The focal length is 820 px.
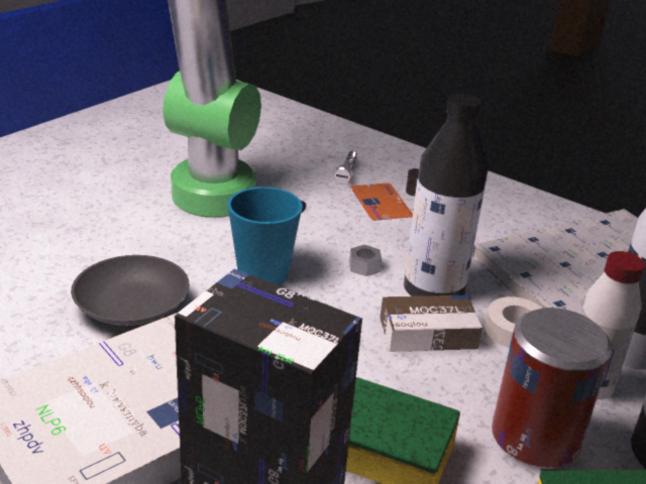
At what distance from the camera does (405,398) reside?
25.79 inches

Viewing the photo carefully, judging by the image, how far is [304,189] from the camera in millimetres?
1017

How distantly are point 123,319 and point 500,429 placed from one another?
0.34 metres

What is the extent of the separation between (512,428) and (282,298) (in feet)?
0.80

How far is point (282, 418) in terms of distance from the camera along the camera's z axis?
0.48m

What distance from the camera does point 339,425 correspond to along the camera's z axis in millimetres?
523

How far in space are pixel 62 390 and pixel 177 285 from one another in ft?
0.62

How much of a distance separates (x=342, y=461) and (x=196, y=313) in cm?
15.1

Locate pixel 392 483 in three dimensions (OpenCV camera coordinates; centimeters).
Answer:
(5.2, 18.2, 61.8)

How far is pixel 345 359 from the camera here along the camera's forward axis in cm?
49.4

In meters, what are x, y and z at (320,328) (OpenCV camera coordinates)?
(-0.001, 0.051, 0.486)

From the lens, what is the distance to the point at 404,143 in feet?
3.77

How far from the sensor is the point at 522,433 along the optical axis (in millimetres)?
633

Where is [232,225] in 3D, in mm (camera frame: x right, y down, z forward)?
(-88, -16, 804)

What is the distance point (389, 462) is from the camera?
23.97 inches

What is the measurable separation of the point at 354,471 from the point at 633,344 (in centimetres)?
29.9

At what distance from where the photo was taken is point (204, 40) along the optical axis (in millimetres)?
834
